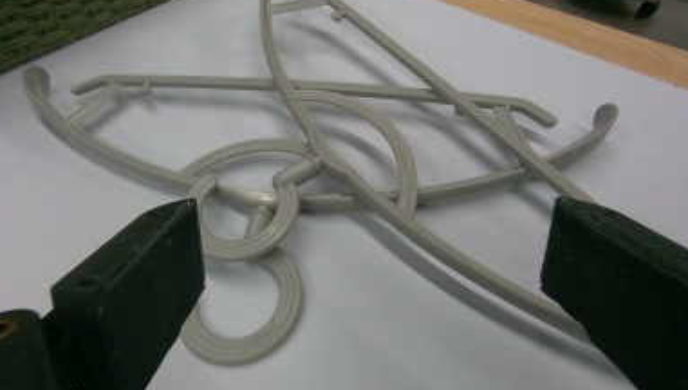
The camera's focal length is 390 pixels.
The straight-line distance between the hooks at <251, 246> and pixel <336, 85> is 13.8 centimeters.
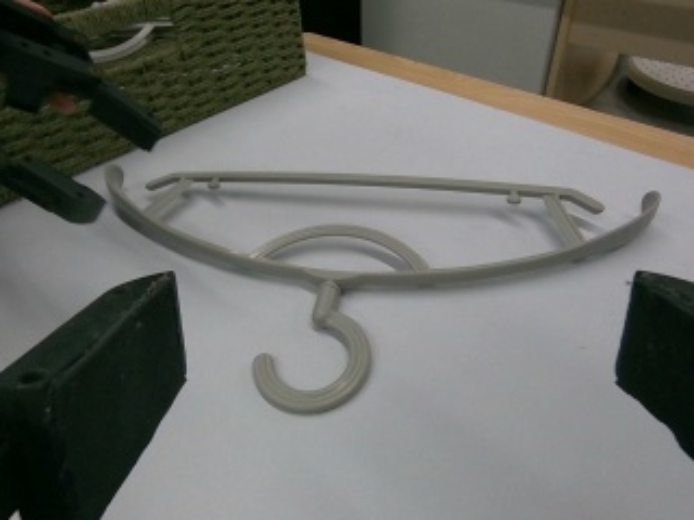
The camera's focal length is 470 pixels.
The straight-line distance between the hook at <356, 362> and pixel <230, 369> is 7.0 centimeters.
